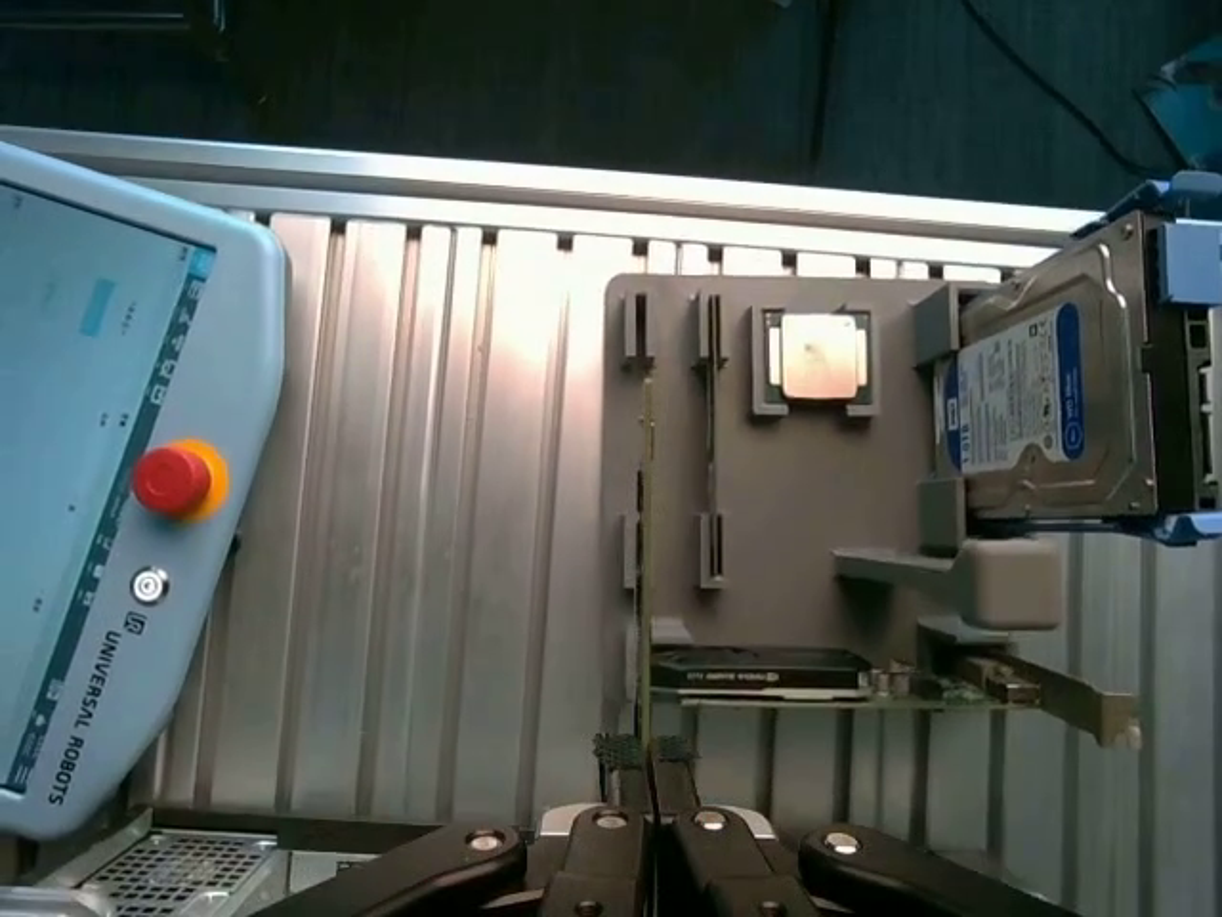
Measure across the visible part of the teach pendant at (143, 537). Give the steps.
True span ≈ 26.0 cm
Edges: (143, 188), (143, 751)
Span in the image = 751 - 188 = 563 px
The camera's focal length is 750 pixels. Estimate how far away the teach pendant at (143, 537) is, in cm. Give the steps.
Distance from the camera = focal length * true span / span in the image = 750 * 26.0 / 563 = 34.6 cm
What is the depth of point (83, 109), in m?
1.26
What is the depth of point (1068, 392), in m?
0.28
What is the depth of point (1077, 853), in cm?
38.1
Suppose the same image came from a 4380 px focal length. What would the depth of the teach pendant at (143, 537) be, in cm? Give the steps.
Distance from the camera = focal length * true span / span in the image = 4380 * 26.0 / 563 = 202.3 cm
